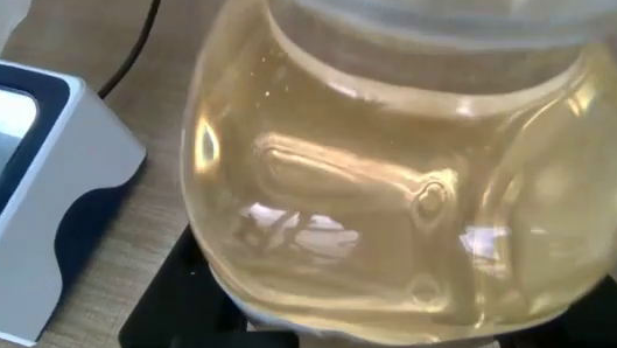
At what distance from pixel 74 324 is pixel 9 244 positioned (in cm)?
5.5

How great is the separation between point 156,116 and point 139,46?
5.4 centimetres

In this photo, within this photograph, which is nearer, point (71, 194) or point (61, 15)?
point (71, 194)

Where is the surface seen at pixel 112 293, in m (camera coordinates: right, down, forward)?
(-0.092, 0.056, 0.184)

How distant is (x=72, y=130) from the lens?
15.7 centimetres

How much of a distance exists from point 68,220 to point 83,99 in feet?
0.167

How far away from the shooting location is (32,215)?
0.148 metres

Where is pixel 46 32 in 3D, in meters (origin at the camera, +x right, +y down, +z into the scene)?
(-0.182, -0.099, 0.270)

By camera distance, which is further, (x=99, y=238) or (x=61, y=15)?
(x=61, y=15)

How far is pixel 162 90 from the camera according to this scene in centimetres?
24.6

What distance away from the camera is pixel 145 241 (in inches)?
7.77

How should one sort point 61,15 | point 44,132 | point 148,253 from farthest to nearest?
point 61,15, point 148,253, point 44,132

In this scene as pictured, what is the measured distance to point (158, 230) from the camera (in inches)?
7.89

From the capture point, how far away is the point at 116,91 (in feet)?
0.816

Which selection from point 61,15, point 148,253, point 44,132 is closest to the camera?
point 44,132

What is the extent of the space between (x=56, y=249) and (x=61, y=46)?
16.9cm

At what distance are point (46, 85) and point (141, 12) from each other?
148 millimetres

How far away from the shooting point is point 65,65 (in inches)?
10.09

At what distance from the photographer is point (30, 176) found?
5.70 inches

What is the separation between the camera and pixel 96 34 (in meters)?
0.271

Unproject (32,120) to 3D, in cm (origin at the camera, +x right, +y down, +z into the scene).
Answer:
(-11.2, -2.2, 15.9)

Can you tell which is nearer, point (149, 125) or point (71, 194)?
point (71, 194)

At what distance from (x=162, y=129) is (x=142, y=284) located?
91mm
